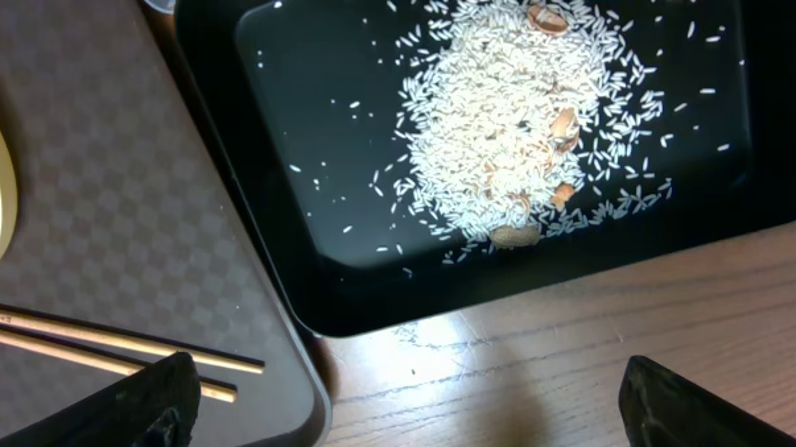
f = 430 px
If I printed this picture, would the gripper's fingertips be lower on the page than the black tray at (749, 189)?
yes
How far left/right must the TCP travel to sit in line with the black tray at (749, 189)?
right by 191 mm
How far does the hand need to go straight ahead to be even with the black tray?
approximately 155 mm
